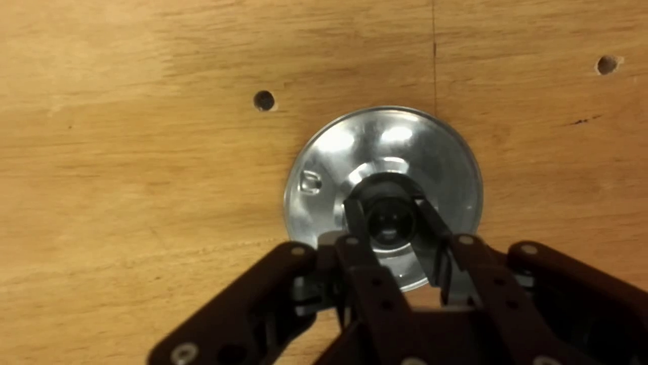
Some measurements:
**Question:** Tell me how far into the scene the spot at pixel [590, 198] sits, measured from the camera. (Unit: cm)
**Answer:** It's roughly 18.9 centimetres from the lens.

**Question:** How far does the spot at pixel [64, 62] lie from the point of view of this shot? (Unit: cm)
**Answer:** Approximately 16.6 centimetres.

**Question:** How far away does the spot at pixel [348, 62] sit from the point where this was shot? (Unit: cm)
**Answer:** The spot at pixel [348, 62] sits about 16.9 centimetres away.

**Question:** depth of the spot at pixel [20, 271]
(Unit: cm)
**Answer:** Close to 19.4 centimetres.

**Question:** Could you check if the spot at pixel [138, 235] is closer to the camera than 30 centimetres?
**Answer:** yes

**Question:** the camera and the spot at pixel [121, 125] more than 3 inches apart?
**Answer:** yes

